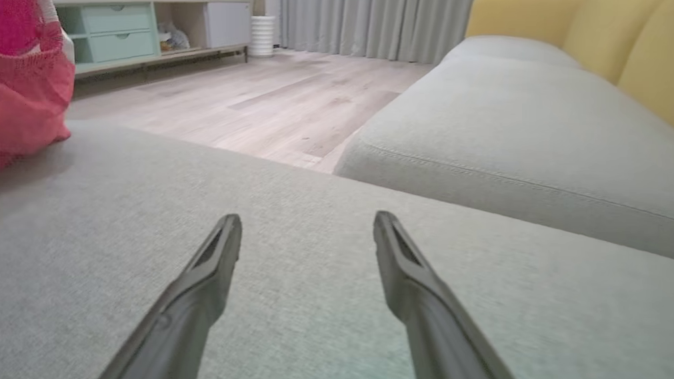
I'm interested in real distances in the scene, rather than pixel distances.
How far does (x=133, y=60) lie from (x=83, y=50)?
0.266 metres

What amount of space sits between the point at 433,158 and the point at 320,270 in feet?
1.117

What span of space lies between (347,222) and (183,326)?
0.576 feet

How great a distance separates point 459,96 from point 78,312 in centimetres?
68.3

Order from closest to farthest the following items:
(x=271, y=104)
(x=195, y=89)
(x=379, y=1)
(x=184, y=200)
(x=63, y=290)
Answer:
1. (x=63, y=290)
2. (x=184, y=200)
3. (x=271, y=104)
4. (x=195, y=89)
5. (x=379, y=1)

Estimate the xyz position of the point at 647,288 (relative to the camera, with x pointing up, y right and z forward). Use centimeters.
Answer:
(-6.1, 19.0, 21.1)

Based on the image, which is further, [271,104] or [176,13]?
[176,13]

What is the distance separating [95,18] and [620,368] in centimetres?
231.1

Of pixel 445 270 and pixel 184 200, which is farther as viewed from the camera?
pixel 184 200

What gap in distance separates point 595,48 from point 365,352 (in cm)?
179.0

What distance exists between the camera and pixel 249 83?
222.0 cm

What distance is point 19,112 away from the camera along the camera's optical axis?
234mm

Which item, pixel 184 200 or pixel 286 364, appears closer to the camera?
pixel 286 364

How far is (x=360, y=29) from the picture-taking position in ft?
11.282

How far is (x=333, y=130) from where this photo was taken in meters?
1.524

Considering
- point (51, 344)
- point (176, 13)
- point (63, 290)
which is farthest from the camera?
point (176, 13)

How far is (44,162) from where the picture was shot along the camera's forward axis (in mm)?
284

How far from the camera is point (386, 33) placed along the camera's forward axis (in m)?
3.359

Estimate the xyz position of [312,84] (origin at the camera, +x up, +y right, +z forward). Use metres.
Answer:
(0.720, -0.173, 2.276)

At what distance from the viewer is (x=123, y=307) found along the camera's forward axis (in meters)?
0.151

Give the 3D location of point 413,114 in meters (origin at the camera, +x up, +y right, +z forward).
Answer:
(0.127, 0.129, 0.580)

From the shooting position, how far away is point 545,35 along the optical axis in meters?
2.219

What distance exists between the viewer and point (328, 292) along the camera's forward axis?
173 mm
